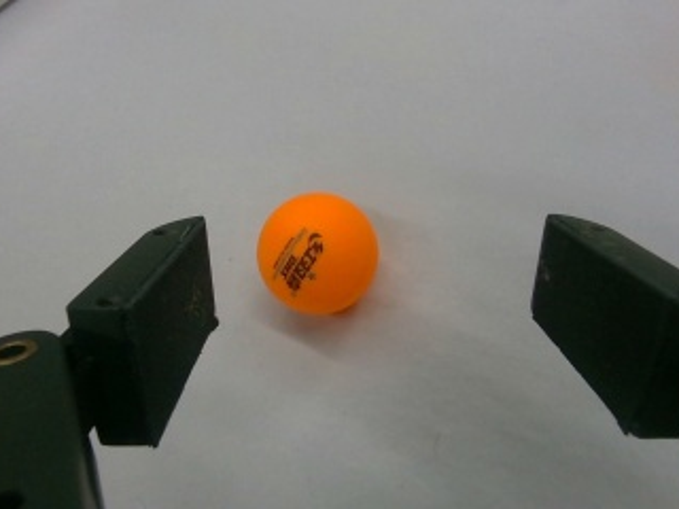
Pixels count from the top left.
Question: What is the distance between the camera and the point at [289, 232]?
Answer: 13.7 cm.

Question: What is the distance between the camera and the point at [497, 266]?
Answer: 16.0 cm.

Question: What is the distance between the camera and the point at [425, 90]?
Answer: 21.5 cm.

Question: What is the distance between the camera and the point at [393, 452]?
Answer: 13.4 cm.

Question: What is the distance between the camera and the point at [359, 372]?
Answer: 14.9 cm.

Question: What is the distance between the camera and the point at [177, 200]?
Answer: 20.7 cm.

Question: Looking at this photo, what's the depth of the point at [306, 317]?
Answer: 16.3 cm.

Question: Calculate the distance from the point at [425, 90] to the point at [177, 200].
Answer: 12.5 cm.

